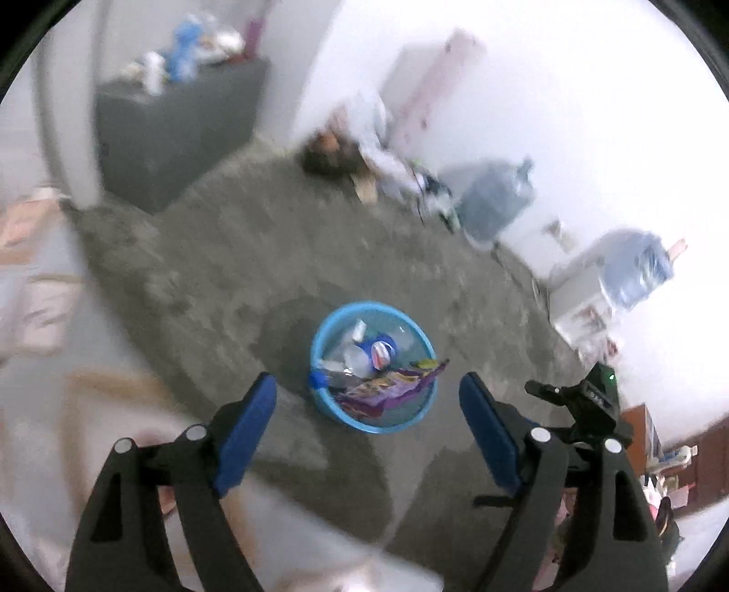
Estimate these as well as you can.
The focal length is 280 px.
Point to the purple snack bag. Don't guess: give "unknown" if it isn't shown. 387,390
